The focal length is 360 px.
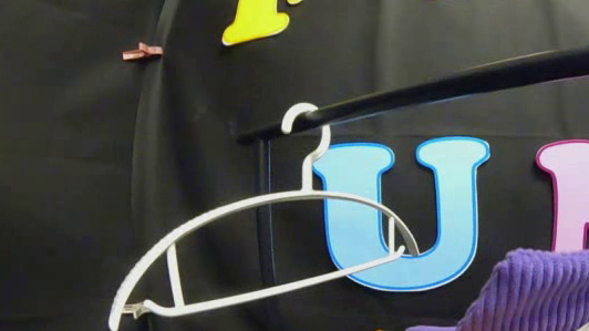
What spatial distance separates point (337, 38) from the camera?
68.6cm

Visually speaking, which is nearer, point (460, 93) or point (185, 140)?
point (460, 93)

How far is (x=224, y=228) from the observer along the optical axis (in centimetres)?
81.1

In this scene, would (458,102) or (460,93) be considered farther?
(458,102)

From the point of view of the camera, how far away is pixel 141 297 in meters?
0.86

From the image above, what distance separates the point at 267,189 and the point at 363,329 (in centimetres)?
40.7

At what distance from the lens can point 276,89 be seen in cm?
74.6

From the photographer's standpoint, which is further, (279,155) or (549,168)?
(279,155)

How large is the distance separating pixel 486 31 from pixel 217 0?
2.264 feet

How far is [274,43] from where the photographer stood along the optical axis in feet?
2.48

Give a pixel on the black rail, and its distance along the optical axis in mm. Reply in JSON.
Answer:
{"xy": [579, 60], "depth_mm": 120}

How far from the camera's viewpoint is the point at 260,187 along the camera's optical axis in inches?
17.85

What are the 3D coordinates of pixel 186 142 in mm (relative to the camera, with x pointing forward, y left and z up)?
(865, 276, 65)

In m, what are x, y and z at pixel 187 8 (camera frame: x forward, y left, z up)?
(0.913, 0.344, 0.503)

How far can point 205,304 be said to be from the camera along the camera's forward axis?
279 mm

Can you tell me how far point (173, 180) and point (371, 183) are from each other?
1.729 ft

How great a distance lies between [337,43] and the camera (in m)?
0.69

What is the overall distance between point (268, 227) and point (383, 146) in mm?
287

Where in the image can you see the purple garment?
(579, 288)
